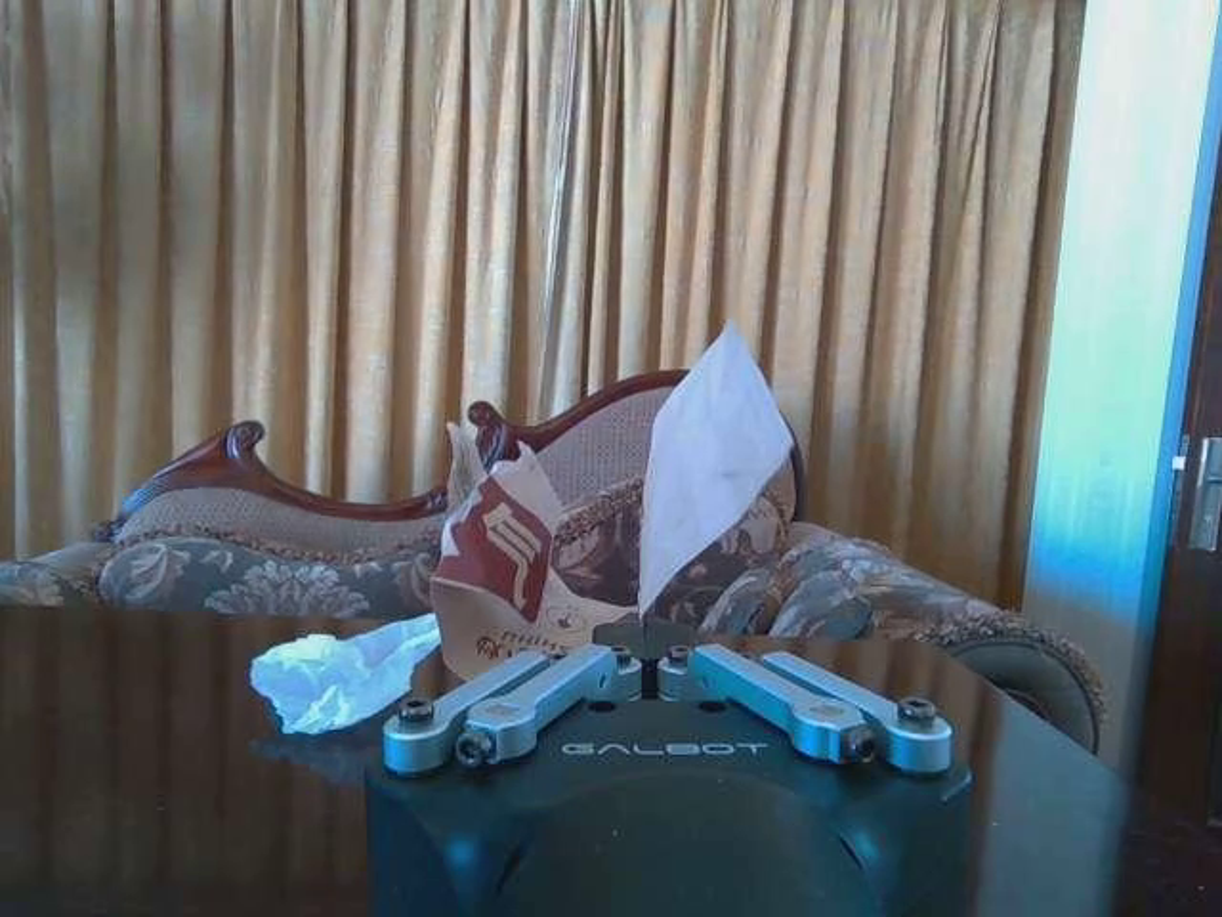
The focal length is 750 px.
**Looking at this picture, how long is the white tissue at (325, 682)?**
The estimated length of the white tissue at (325, 682) is 3.6 inches.

